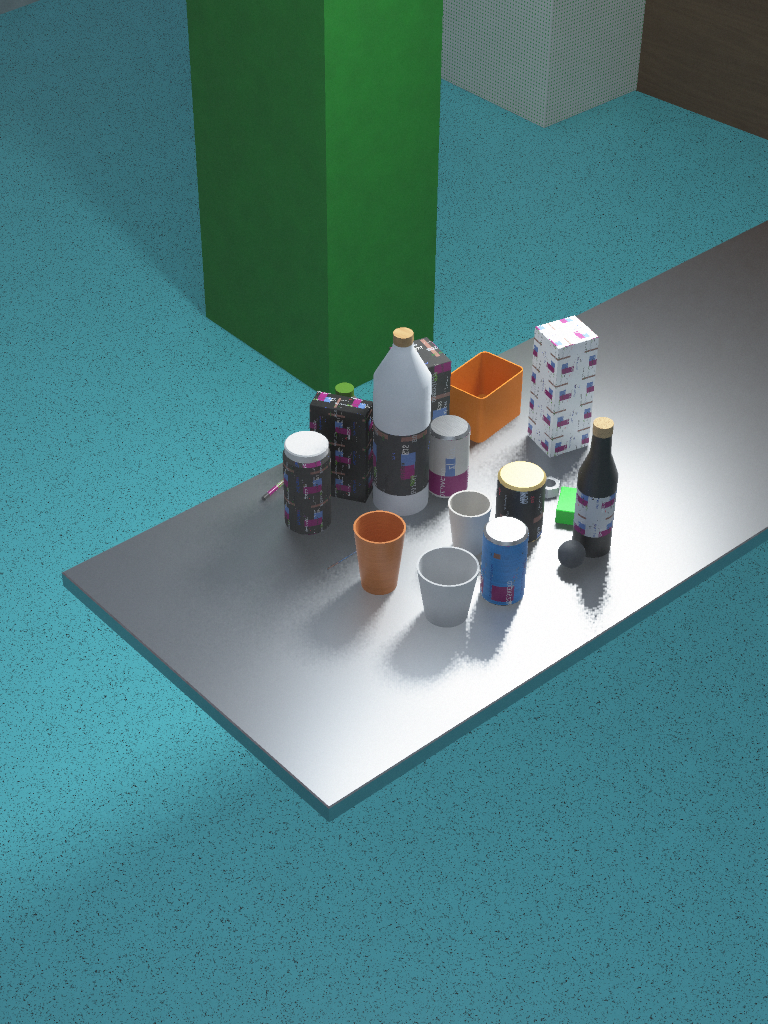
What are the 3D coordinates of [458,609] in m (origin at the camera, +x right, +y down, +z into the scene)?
(0.107, 0.140, 2.588)

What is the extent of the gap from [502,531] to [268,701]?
419 mm

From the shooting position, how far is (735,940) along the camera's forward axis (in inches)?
121.51

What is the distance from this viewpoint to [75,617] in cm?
372.6

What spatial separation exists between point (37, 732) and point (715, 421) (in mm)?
1425

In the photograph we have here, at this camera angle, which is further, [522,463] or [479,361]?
[479,361]

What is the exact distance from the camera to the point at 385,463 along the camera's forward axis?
2.762 m

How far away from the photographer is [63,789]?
3.348 metres

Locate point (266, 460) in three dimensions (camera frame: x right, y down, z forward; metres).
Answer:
(-0.272, -0.119, 4.158)

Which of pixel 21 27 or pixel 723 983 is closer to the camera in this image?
pixel 723 983

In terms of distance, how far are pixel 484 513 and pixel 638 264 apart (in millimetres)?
2346

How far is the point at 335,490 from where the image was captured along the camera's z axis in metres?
2.843

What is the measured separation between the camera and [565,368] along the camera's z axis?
111.79 inches

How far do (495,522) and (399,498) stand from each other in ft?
0.766

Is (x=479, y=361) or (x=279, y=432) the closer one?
(x=479, y=361)

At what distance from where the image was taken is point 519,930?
3.099 metres

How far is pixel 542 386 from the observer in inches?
113.85
